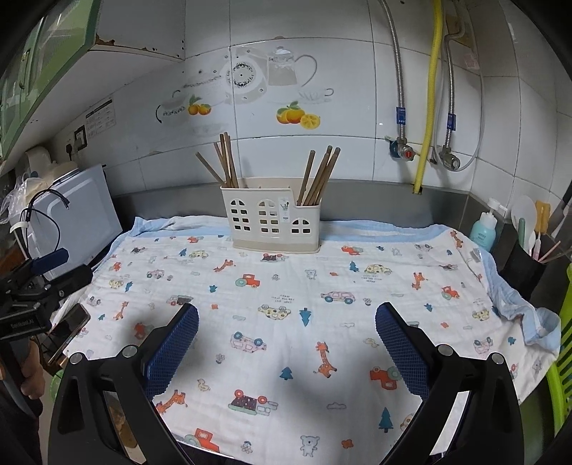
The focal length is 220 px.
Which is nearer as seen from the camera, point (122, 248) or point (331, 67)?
point (331, 67)

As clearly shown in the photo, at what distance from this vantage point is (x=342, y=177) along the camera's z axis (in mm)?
513

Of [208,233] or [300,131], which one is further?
[208,233]

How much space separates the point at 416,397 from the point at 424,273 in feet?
0.836

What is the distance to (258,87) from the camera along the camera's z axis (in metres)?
0.411

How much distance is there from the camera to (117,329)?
0.288 metres

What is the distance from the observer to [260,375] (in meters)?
0.243

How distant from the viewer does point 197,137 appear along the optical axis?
488 mm

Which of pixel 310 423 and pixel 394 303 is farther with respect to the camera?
pixel 394 303

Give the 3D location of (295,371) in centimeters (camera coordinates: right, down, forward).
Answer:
(1.2, 16.3, 24.8)

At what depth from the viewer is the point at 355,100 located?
404 mm

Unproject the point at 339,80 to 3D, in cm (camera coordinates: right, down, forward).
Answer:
(12.2, -36.5, 38.3)

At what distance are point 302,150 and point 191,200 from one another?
1.057 feet

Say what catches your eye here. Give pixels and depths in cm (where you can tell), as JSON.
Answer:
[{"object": "phone", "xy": [70, 331]}, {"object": "blue bottle", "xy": [483, 229]}, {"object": "cartoon-print cloth", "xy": [286, 279], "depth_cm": 39.5}, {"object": "cream plastic utensil caddy", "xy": [272, 218], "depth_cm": 42.4}, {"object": "white appliance", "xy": [79, 215]}]

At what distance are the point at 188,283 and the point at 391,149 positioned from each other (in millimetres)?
540

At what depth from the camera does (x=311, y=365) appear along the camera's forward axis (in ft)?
0.828

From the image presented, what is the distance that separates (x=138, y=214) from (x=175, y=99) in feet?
1.260

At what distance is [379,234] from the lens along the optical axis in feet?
1.659
